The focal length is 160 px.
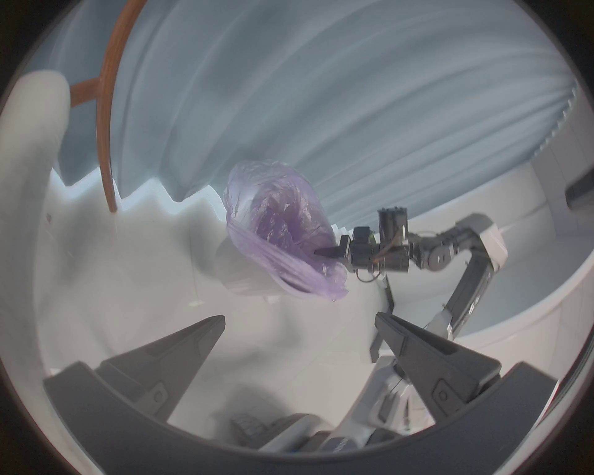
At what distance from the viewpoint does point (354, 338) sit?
105.9cm

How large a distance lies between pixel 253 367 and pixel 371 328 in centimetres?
126.3

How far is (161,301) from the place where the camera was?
349mm

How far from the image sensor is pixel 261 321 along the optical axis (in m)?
0.60

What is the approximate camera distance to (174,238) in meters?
0.44

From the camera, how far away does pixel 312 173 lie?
0.65 m

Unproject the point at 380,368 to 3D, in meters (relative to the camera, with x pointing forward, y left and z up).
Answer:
(0.365, -0.245, -0.387)

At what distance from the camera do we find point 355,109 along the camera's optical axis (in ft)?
1.07

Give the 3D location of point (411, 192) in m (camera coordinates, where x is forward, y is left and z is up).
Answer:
(0.959, -0.792, 0.324)

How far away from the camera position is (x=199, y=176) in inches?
15.98

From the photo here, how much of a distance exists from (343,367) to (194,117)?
1.35 metres

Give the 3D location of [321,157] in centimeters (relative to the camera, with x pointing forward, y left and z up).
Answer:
(57.5, -9.1, 31.6)

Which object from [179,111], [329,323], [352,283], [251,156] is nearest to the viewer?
[179,111]

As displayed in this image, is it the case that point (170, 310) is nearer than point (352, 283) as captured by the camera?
Yes

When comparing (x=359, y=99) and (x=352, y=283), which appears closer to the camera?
(x=359, y=99)

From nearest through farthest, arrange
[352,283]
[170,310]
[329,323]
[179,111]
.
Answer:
[179,111] < [170,310] < [329,323] < [352,283]

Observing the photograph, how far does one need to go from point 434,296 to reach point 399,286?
1.677 ft

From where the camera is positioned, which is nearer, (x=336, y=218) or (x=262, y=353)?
(x=262, y=353)

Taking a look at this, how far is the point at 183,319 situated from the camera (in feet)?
1.24

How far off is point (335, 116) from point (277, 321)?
0.78 metres

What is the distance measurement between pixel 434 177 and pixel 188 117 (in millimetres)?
1237

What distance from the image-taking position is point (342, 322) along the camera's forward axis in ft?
3.34

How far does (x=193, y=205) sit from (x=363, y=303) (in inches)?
58.55
